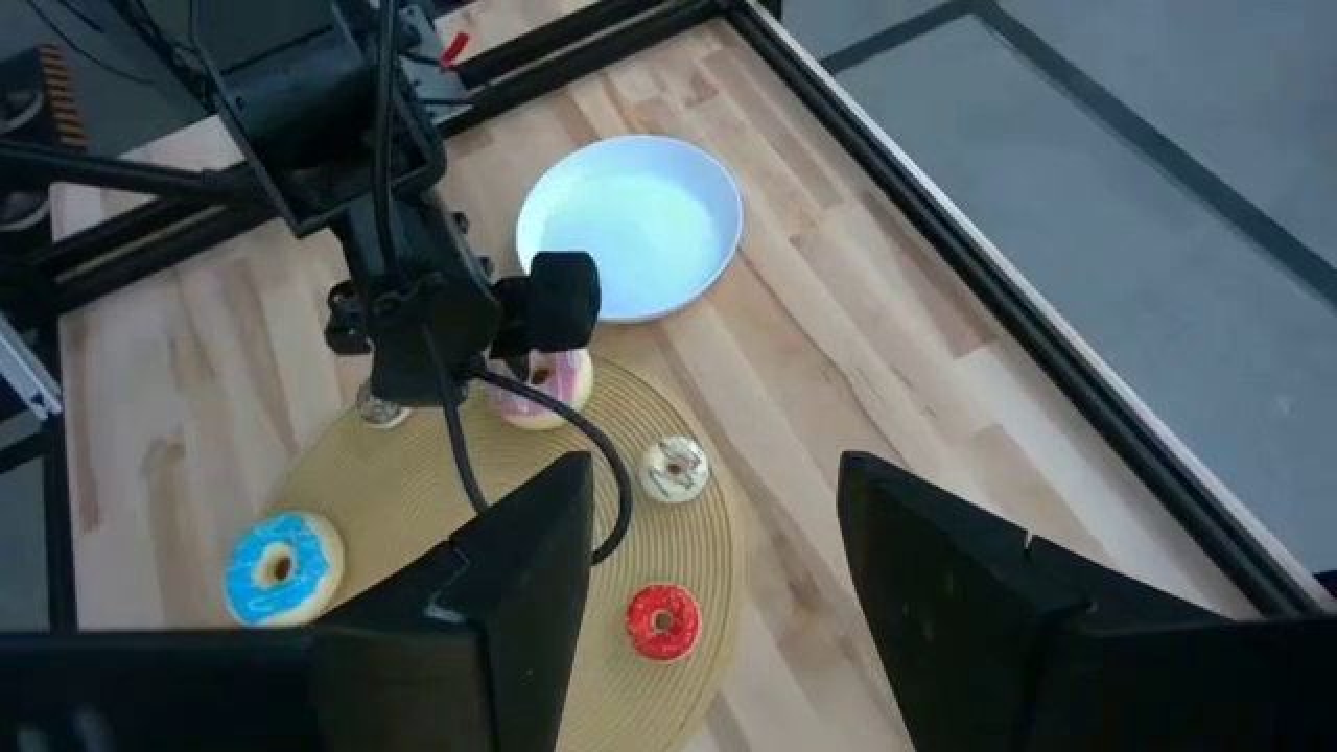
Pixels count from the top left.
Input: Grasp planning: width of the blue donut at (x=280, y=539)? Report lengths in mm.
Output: Probably around 72mm.
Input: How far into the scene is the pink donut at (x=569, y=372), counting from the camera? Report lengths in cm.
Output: About 51.4cm.
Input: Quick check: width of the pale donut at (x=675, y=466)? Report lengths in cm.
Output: Roughly 4.9cm.
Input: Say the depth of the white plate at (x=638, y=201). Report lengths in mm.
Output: 618mm or so.
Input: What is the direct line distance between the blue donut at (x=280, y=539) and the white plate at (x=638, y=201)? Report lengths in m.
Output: It comes to 0.395m.
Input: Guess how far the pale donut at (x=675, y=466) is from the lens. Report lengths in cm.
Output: The camera is 49.1cm from the pale donut at (x=675, y=466).
